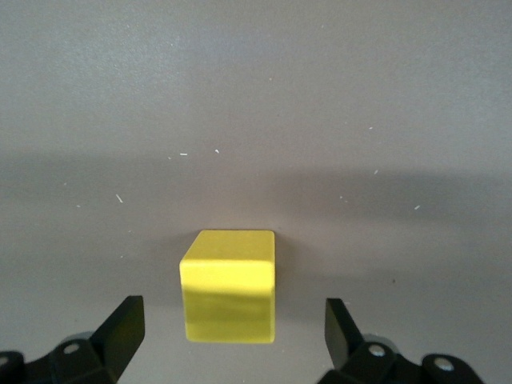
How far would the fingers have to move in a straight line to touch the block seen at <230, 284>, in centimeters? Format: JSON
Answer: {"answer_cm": 1.2}
